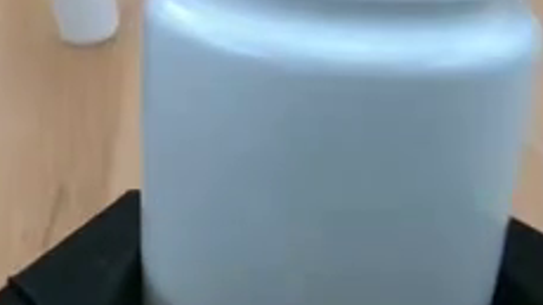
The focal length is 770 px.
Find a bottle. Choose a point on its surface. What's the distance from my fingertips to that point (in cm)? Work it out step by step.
Where the fingertips would meet: pixel (288, 218), depth: about 10.9 cm
Bottle: pixel (343, 34), depth: about 6.6 cm
Ahead = object depth - fingertip depth = 6.6 - 10.9 = -4.3 cm
Right of the fingertips: about 0.1 cm
Down from the fingertips: about -2.3 cm
Distance = sqrt(ahead^2 + right^2 + down^2) = sqrt((-4.3)^2 + 0.1^2 + (-2.3)^2) = 4.9 cm
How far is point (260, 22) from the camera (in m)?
0.067
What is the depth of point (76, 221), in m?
0.358
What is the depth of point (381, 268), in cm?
7.1
